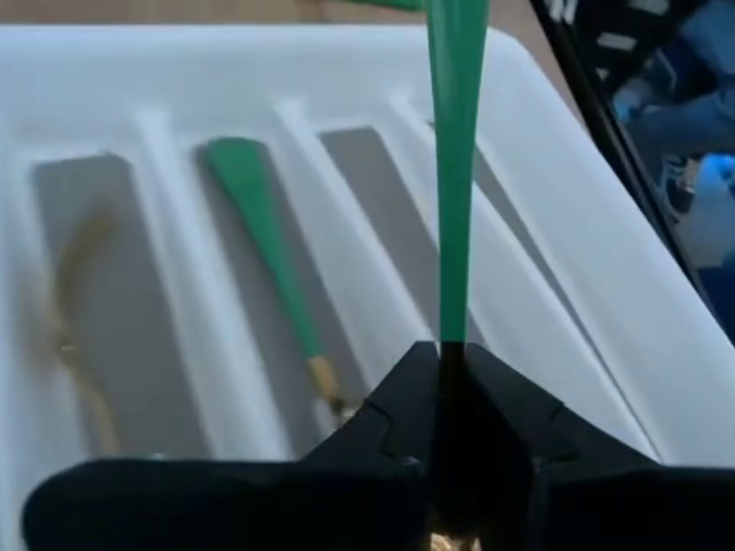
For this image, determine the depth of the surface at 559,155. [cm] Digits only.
24.7
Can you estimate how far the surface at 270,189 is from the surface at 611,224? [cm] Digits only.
15.7
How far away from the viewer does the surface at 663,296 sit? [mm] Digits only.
211
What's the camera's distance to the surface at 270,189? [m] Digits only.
0.220
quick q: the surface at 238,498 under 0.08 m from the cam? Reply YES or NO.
YES
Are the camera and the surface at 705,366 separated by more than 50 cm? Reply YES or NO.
NO
